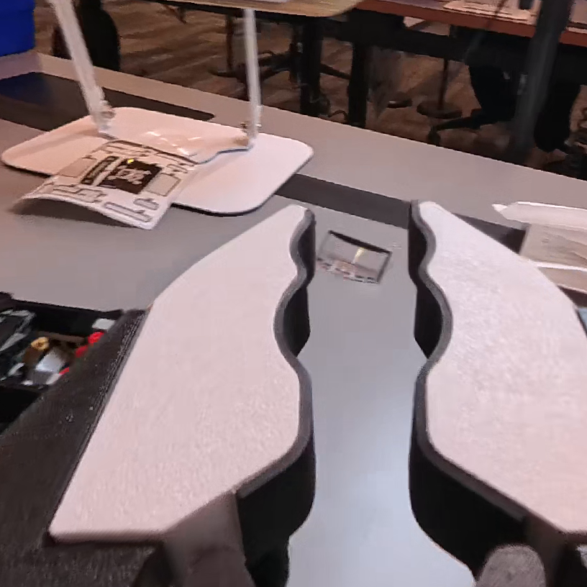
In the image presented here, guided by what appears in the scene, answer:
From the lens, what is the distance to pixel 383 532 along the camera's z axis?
9.16 inches

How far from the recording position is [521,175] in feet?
1.739

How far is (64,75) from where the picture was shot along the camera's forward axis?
705mm

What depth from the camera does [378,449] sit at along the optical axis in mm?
265

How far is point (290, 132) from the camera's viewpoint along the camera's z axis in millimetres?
597

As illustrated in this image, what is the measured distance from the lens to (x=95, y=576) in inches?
2.54

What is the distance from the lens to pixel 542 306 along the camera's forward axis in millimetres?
91

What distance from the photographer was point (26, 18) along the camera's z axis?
2.518 feet

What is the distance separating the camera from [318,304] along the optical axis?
353mm
